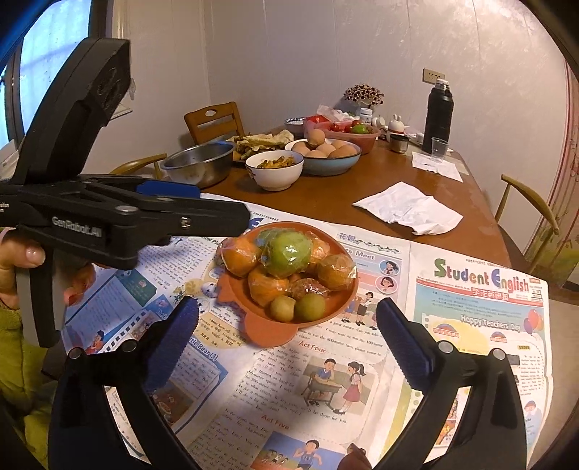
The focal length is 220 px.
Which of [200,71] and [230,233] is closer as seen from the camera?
[230,233]

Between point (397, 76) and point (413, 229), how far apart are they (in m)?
0.985

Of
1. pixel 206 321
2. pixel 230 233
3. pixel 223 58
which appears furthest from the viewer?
pixel 223 58

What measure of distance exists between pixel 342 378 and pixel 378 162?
55.1 centimetres

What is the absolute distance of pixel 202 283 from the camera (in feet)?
0.822

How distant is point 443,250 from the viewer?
0.852 feet

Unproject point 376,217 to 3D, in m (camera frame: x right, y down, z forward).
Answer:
(0.149, -0.035, 0.344)

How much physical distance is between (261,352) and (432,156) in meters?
0.760

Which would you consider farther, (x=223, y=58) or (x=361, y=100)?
(x=223, y=58)

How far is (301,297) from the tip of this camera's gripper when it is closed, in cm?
6.9

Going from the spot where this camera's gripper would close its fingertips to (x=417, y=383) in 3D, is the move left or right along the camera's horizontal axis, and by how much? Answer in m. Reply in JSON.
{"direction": "right", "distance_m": 0.048}

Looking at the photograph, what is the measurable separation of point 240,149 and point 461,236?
1.898 ft

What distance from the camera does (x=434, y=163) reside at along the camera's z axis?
1.852 ft

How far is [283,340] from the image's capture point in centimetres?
16.7

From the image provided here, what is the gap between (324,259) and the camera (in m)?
0.217

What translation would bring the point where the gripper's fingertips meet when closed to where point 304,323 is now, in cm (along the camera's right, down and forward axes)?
(1.4, 3.6, 5.0)

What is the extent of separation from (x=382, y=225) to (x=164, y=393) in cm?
36.0

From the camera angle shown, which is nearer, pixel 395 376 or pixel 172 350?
pixel 172 350

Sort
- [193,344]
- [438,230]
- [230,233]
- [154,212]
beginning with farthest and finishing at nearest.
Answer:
[438,230], [193,344], [230,233], [154,212]

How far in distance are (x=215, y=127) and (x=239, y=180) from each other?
0.881m

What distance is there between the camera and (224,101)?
4.031 ft

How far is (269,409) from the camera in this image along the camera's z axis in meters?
0.141

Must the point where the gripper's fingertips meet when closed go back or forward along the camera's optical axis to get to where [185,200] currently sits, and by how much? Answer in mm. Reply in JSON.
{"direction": "back", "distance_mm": 40}

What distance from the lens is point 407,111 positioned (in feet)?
2.858

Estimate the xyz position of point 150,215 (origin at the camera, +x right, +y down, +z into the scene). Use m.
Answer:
(-0.047, -0.008, 0.066)

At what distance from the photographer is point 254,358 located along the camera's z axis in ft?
0.586

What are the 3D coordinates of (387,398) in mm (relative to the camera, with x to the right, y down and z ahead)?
(85, 136, 137)
